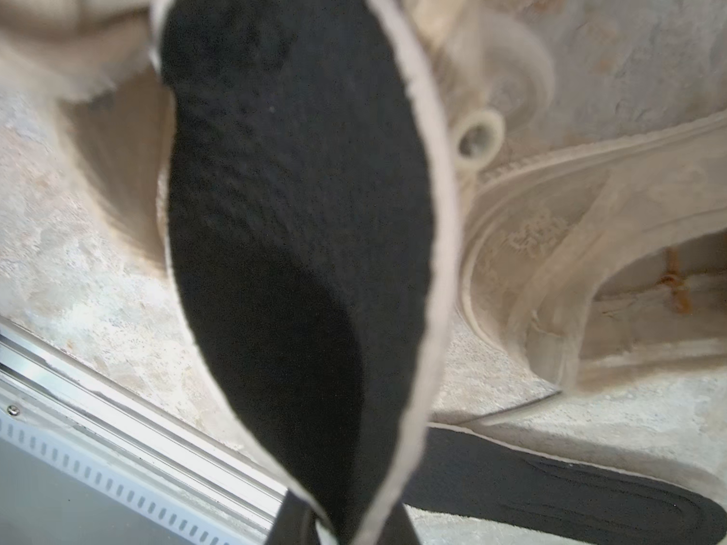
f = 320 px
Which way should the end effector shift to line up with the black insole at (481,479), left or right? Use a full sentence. In this image, the black insole at (481,479) sits on the gripper's right.
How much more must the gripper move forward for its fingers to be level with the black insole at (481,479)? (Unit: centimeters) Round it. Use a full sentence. The axial distance from the jaws to the black insole at (481,479) is 8 centimeters.
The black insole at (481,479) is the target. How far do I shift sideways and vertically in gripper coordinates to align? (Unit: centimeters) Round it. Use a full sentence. The alignment correction needed for the black insole at (481,479) in the gripper frame is 10 centimeters to the right and 13 centimeters down.
